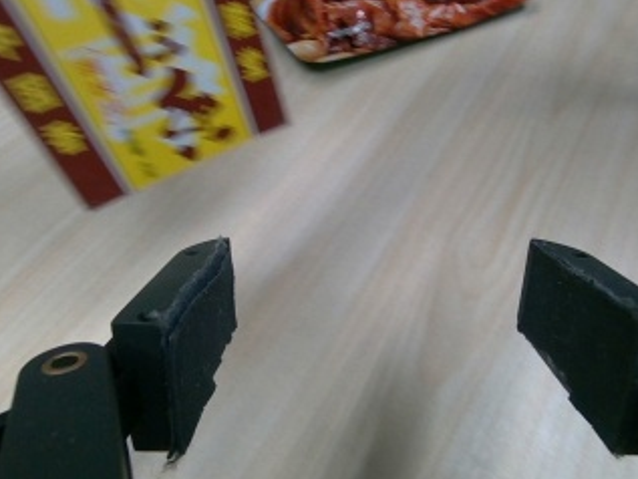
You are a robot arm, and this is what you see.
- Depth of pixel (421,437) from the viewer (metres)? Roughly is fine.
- About 0.13 m
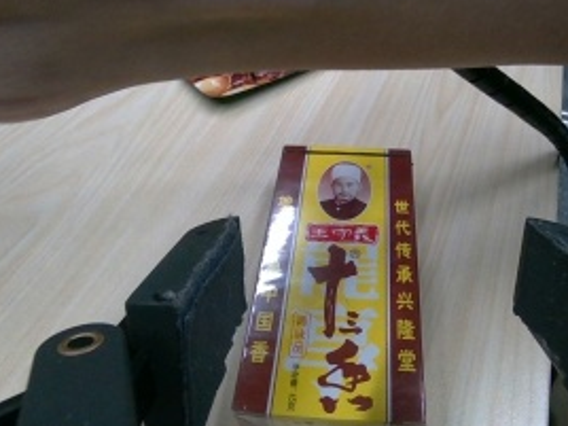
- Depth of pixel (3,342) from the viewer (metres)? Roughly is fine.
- About 0.19 m
